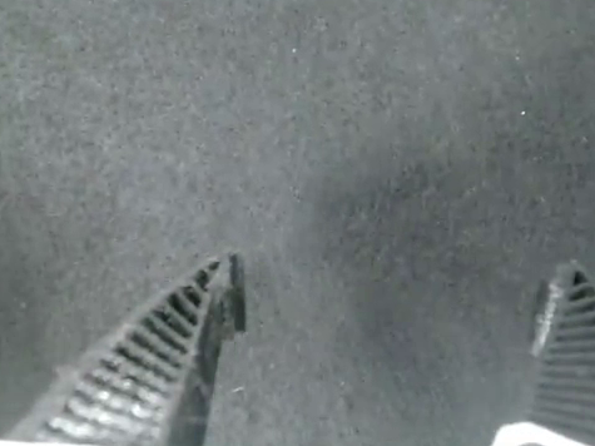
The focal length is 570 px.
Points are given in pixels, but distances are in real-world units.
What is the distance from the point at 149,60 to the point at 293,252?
2.87 inches

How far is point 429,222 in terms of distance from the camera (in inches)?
6.06

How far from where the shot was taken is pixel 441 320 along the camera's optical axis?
15.1 cm

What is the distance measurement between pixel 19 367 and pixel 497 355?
0.133m

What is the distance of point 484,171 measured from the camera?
0.502ft

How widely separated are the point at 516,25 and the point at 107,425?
0.140 m

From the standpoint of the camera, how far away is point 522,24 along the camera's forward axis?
155 mm

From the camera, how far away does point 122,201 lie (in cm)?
16.6

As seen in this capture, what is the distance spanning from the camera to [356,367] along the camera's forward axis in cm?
15.3

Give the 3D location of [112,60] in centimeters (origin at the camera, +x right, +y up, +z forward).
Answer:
(-5.7, 5.0, 17.1)

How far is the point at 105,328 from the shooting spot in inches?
6.41

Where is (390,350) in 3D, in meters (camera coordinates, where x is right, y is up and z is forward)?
(0.024, -0.033, 0.152)

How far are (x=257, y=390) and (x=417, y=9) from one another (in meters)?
0.115

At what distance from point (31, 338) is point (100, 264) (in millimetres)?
29

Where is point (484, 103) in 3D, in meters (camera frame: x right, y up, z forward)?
(0.051, 0.033, 0.154)

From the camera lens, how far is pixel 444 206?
15.4 centimetres

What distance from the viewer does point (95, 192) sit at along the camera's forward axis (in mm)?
168

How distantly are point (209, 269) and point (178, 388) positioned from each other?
0.106 ft
